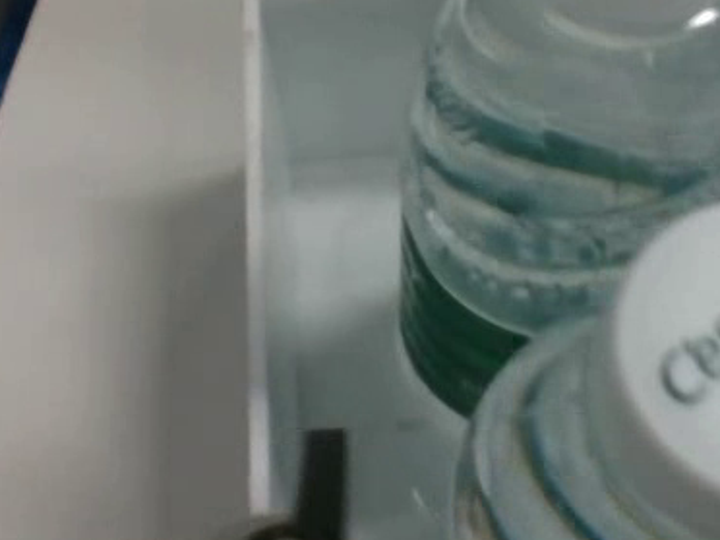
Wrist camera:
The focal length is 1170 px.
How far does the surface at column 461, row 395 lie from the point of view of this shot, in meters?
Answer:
0.252
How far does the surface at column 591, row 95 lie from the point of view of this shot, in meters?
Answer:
0.169
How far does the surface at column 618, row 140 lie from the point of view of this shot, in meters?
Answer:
0.176
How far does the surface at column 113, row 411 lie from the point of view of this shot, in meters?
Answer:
0.319
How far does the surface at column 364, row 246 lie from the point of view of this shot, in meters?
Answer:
0.332
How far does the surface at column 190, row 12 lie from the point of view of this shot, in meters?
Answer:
0.375
